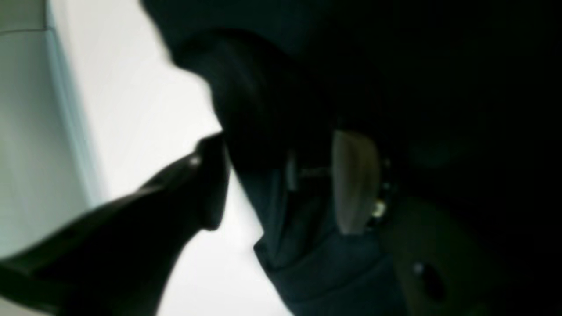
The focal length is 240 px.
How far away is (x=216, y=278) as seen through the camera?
237 millimetres

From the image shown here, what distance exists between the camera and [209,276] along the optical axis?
24.4cm

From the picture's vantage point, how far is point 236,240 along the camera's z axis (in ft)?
0.677

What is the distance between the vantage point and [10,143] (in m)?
0.383

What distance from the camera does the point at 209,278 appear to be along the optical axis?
0.245 m

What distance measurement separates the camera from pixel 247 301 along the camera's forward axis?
0.218 metres

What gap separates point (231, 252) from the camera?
0.213m

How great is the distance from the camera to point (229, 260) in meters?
0.219
